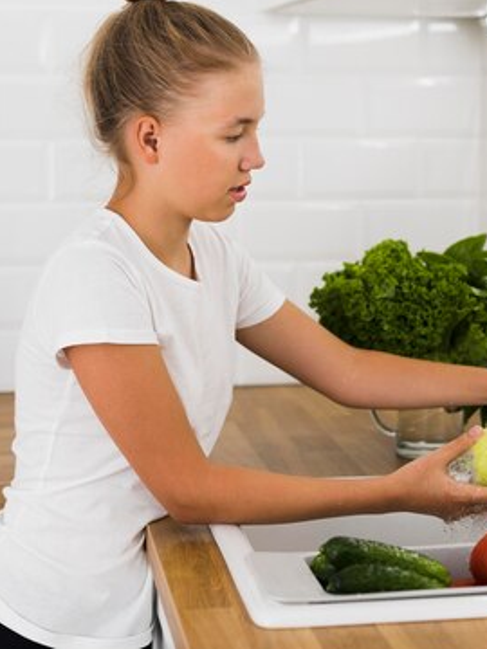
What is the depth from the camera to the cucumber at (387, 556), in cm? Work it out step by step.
Edges: (318, 553), (448, 570)
True size across the view ≈ 13.8 cm
Size in the image = √((448 - 318)² + (570 - 553)²) = 131 px
Focal length ≈ 1540 px
Distance from the camera = focal length · true size / size in the image = 1540 · 13.8 / 131 = 162.2 cm
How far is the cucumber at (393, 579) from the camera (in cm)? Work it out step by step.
Edges: (326, 591), (447, 584)
True size across the view ≈ 12.3 cm
Size in the image = √((447 - 326)² + (591 - 584)²) = 121 px
Distance from the camera = focal length · true size / size in the image = 1540 · 12.3 / 121 = 156.5 cm
